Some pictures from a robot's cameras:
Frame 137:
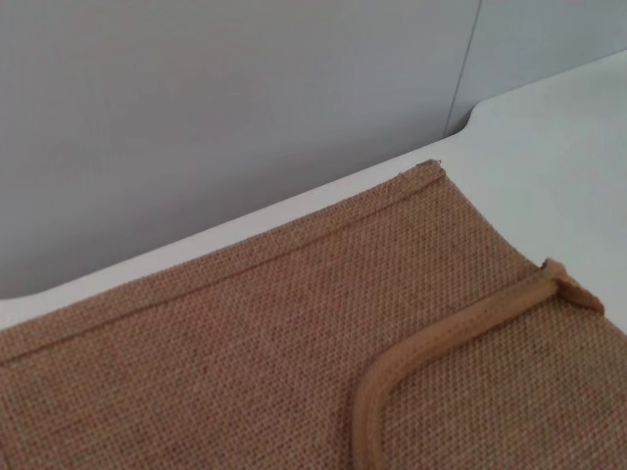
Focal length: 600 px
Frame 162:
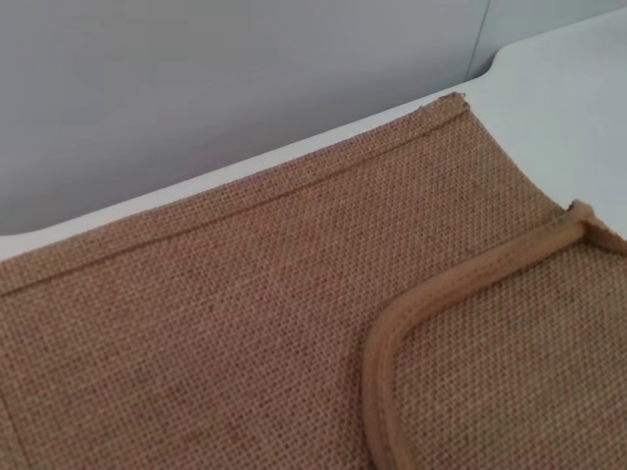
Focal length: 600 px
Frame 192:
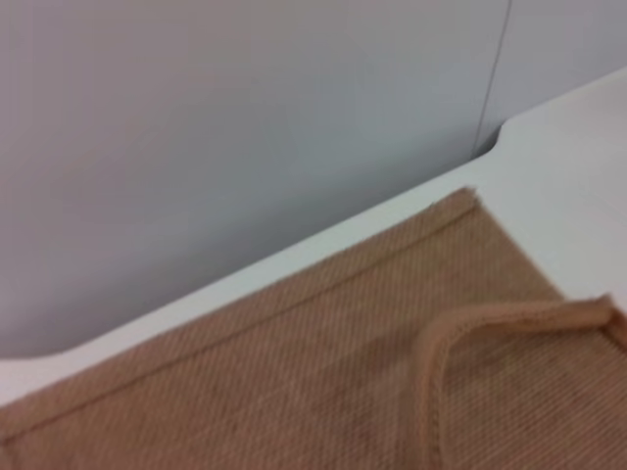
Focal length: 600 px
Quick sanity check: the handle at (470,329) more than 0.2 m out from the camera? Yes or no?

Yes

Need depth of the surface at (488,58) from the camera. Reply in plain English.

Roughly 0.401 m from the viewpoint.

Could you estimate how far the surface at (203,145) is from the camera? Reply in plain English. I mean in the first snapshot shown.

I'd estimate 0.326 m.

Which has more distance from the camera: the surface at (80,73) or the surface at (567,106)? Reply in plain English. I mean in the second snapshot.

Probably the surface at (567,106).

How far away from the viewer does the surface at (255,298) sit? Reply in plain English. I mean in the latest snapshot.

Around 0.264 m.

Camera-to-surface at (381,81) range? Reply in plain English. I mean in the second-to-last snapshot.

It's 0.390 m away.

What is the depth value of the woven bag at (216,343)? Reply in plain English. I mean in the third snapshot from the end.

That's 0.244 m.

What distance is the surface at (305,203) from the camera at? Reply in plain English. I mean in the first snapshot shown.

0.351 m.

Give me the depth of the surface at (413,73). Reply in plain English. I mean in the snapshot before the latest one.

The depth is 0.404 m.

